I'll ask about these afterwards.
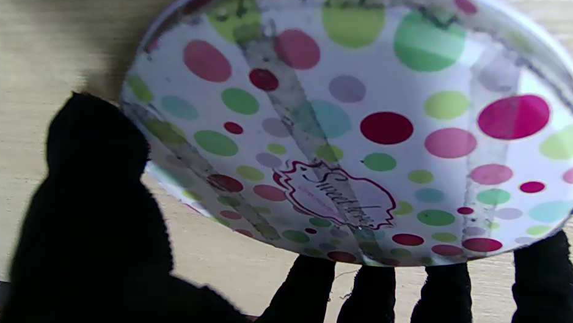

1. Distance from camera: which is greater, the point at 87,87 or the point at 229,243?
That's the point at 229,243.
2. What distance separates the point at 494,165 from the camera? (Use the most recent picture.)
That's 70 millimeters.
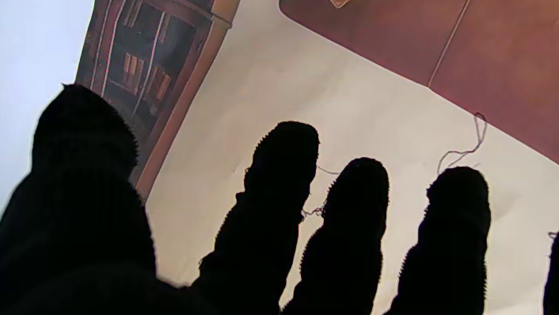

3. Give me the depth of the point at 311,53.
928 millimeters from the camera.
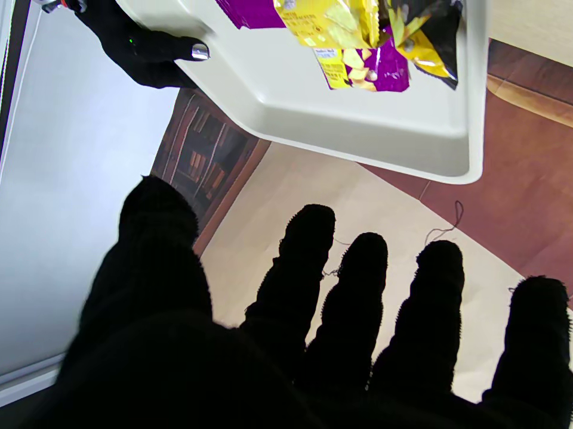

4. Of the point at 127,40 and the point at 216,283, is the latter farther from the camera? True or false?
True
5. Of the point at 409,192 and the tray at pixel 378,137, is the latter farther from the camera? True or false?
False
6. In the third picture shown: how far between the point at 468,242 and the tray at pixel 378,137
Somewhere around 475 millimeters.
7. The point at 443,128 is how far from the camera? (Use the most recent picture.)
That's 303 millimeters.
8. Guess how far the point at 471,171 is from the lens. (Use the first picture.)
Around 73 millimeters.
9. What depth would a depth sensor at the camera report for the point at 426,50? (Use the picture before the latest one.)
Looks like 775 millimeters.
